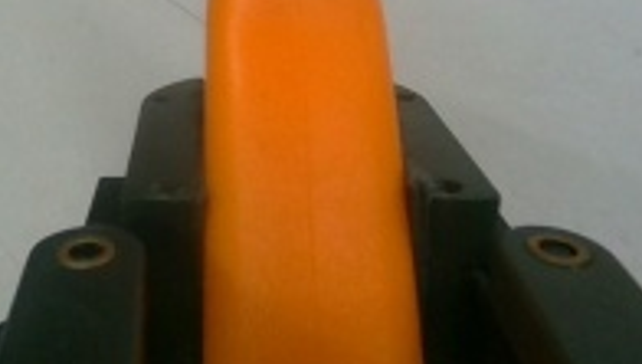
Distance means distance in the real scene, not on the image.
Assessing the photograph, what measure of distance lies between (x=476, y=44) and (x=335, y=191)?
0.137 meters

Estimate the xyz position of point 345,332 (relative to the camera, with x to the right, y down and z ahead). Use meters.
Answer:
(0.002, 0.015, 0.075)

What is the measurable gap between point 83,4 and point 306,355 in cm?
20.0

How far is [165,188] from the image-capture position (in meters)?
0.077

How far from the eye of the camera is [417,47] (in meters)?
0.208

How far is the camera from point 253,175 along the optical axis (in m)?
0.081

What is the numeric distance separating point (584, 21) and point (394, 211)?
0.144m

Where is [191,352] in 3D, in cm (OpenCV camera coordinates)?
(-1.5, 1.9, 8.0)

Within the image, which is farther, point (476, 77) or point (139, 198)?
point (476, 77)

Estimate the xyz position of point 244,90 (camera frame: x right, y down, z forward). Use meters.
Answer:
(-0.009, -0.011, 0.085)

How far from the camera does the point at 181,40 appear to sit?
22.3 cm

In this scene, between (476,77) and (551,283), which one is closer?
(551,283)

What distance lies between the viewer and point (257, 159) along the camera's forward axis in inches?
3.20

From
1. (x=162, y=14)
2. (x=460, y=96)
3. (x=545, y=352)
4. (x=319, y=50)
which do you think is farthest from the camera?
(x=162, y=14)

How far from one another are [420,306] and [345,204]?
14 mm

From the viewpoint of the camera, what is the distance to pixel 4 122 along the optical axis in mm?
219

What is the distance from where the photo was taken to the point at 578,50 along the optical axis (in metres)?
0.199

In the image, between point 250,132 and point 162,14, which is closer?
point 250,132

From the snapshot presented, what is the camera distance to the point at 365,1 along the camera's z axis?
9.2 cm

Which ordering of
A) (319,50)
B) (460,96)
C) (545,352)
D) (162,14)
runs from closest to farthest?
(545,352) → (319,50) → (460,96) → (162,14)

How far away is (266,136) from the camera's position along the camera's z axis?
0.082 meters
